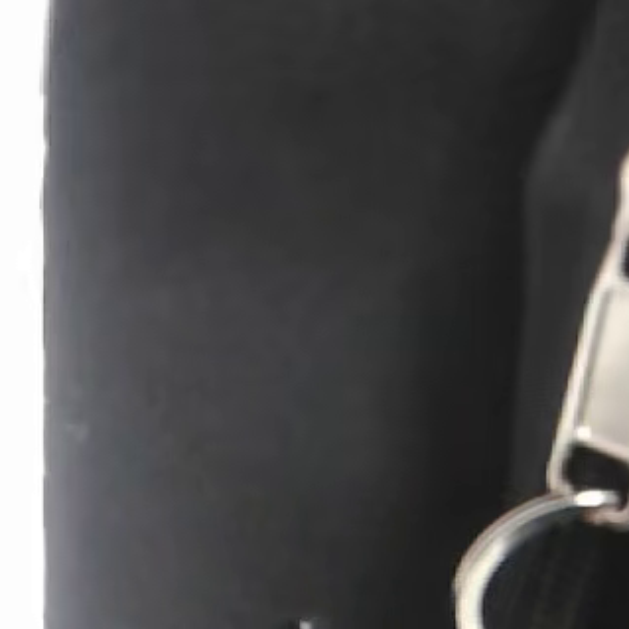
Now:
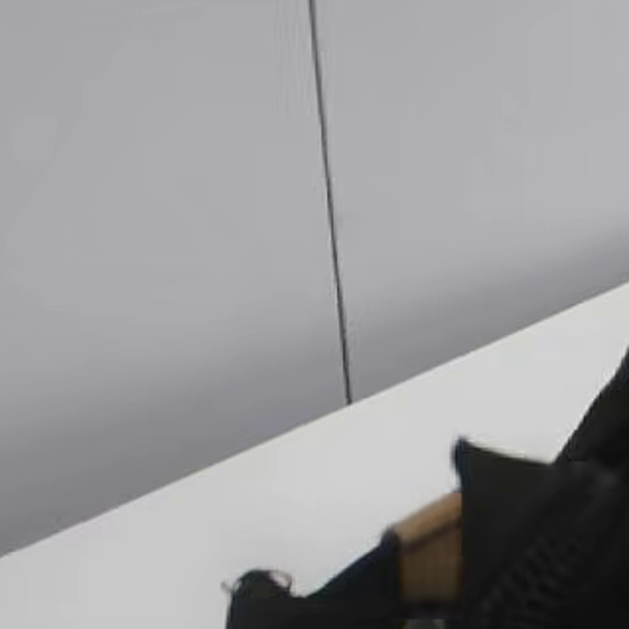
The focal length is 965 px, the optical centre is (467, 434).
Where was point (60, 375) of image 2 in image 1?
out of view
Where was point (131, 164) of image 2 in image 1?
out of view
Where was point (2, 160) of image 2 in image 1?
out of view
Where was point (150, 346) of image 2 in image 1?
out of view
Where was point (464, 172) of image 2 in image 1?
out of view
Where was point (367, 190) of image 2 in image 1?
out of view
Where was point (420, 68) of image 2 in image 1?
out of view
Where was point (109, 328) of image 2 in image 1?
out of view
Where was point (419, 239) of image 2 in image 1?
out of view
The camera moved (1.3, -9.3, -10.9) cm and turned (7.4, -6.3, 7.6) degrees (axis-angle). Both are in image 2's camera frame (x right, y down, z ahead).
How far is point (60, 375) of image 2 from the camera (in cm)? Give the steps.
Same point in image 1: out of view, so can't triangulate
Depth ≈ 50.6 cm
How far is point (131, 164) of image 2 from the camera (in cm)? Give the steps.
Same point in image 1: out of view, so can't triangulate
Depth ≈ 48.8 cm
